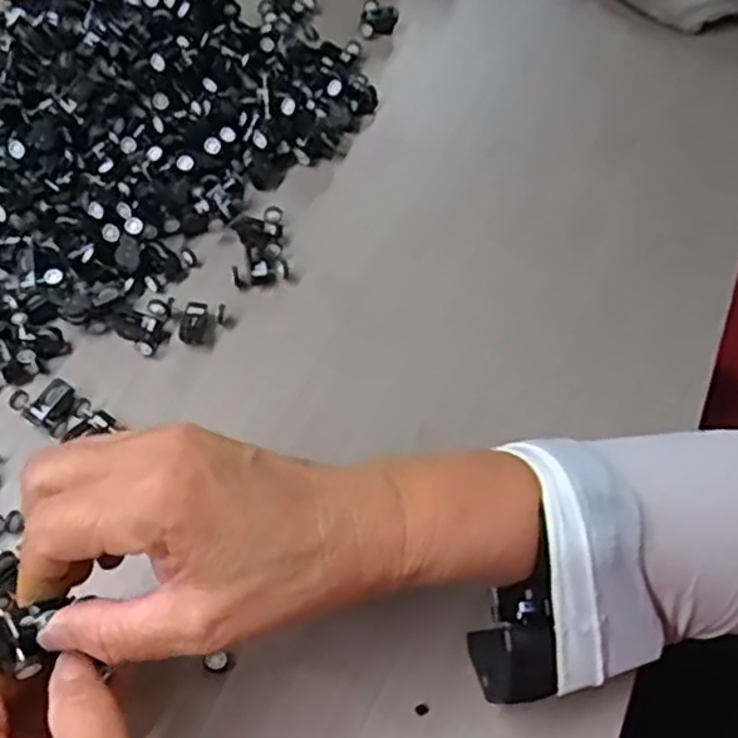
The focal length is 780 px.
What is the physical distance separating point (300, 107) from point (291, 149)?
0.03 metres

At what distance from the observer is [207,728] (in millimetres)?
296

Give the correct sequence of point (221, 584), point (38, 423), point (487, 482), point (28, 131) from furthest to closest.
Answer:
point (28, 131), point (38, 423), point (487, 482), point (221, 584)

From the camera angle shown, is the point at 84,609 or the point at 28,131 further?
the point at 28,131

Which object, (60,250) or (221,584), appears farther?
(60,250)

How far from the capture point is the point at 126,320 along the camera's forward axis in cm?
41.1

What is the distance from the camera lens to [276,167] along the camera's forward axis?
51.2cm

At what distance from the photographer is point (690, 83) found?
0.69 meters

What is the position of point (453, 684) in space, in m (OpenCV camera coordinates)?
(0.034, 0.132, 0.319)

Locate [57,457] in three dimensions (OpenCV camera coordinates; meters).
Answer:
(-0.106, 0.030, 0.253)

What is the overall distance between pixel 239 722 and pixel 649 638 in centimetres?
16.7

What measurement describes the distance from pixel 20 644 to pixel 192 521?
8.1 centimetres

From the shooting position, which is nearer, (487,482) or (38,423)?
(487,482)

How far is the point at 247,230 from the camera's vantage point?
46.1cm

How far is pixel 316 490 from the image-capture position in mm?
266

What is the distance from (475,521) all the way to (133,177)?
0.962 ft

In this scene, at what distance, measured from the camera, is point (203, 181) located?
0.47 metres

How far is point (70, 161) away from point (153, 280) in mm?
102

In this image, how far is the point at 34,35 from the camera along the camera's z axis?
1.577 feet

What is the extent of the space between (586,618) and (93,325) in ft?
0.93

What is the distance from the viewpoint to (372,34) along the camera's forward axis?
1.978 feet

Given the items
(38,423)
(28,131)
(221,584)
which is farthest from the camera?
(28,131)

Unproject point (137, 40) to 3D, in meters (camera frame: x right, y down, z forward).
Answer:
(-0.144, -0.195, 0.494)
